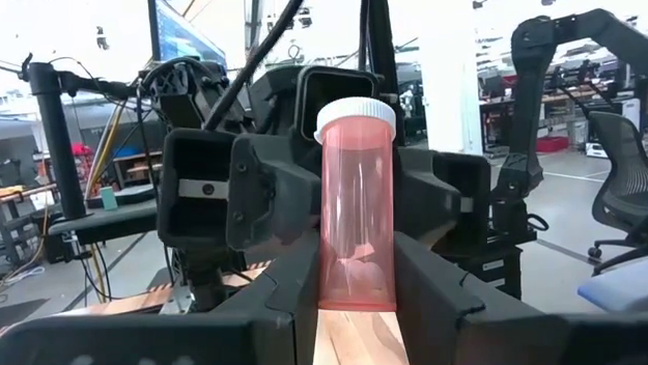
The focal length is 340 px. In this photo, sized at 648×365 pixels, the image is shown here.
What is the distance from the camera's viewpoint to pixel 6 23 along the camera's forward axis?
3426 millimetres

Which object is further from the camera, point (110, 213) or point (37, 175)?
point (37, 175)

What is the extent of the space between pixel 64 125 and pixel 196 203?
2.863 feet

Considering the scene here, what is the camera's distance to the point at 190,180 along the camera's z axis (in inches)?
7.00

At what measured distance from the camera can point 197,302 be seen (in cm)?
55.7

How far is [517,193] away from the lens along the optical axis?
2.122 ft

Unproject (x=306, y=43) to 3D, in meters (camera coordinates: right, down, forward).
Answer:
(-0.214, -1.688, 4.079)

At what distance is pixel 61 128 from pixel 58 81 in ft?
0.384

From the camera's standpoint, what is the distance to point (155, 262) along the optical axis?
311.2 cm

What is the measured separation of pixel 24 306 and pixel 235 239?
3471mm

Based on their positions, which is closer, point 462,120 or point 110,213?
point 110,213

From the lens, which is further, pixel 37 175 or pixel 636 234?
pixel 37 175

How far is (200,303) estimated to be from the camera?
55.6cm

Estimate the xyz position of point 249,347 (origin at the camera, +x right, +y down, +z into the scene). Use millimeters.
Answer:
(-8, 18, 36)

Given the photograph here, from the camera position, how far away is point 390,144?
0.106 metres

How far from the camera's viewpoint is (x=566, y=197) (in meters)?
3.244

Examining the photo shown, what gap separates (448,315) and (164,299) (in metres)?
0.684

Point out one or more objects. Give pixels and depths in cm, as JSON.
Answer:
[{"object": "orange-tinted medicine bottle", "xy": [355, 214], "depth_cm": 9.6}]
